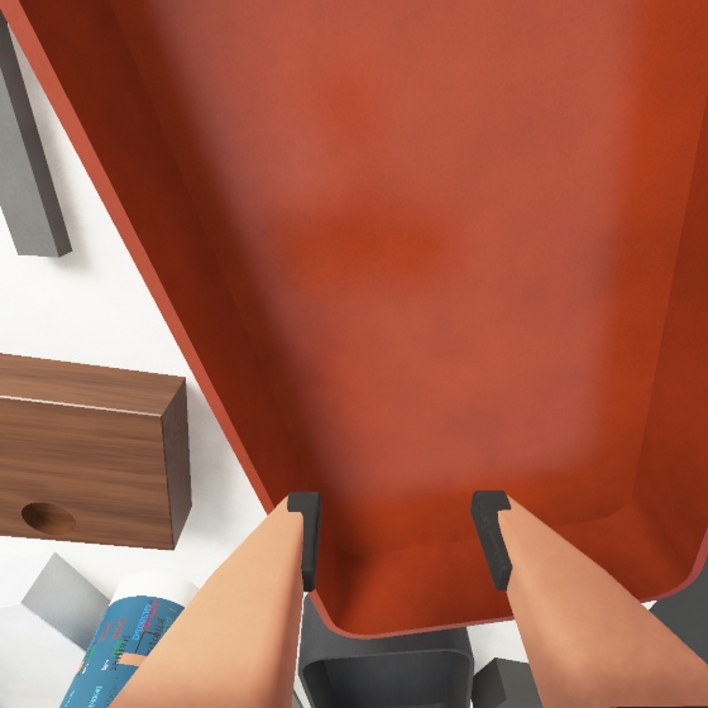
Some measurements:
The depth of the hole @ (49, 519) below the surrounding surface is 0.7 centimeters.
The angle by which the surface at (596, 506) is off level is 0°.
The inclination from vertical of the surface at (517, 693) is 1°.
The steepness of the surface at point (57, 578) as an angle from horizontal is 90°.
